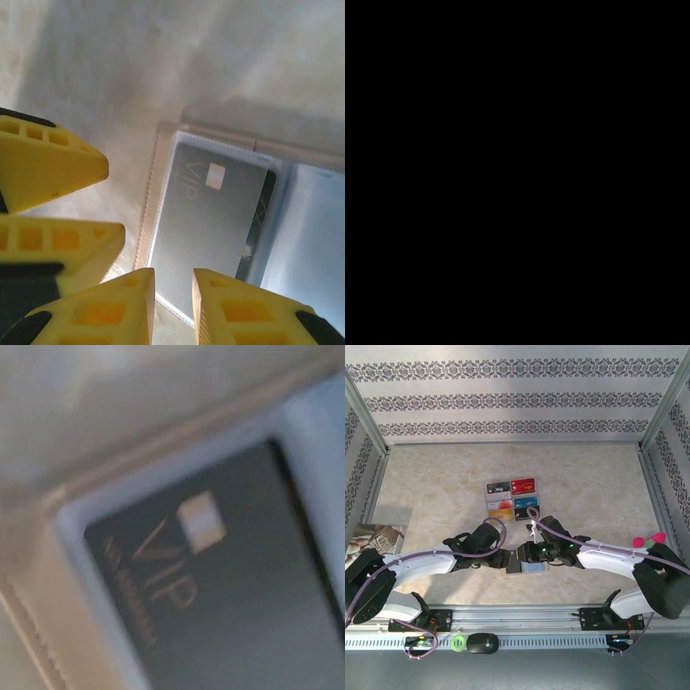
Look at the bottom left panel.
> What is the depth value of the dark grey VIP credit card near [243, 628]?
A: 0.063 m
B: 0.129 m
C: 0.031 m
B: 0.129 m
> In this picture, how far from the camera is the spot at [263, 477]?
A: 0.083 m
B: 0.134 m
B: 0.134 m
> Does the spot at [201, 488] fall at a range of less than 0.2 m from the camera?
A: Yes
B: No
A: Yes
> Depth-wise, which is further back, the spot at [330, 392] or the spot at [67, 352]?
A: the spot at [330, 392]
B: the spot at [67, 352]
A: the spot at [330, 392]
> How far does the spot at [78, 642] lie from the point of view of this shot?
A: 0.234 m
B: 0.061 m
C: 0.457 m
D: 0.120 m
D: 0.120 m
